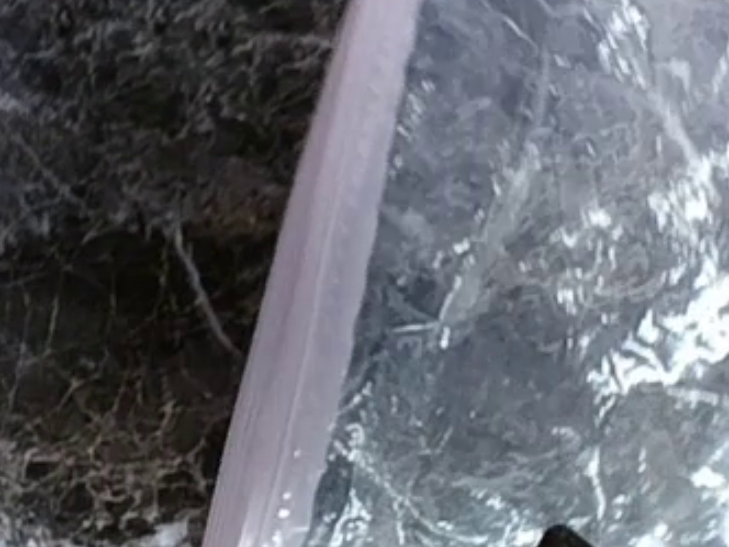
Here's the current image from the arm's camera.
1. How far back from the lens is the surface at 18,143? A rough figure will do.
0.17 metres
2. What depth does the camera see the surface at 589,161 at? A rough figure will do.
0.20 metres
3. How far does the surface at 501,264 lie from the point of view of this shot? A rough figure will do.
0.20 metres
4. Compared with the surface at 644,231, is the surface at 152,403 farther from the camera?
no
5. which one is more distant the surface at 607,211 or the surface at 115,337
the surface at 607,211
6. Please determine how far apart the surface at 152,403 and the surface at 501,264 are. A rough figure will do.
0.09 metres
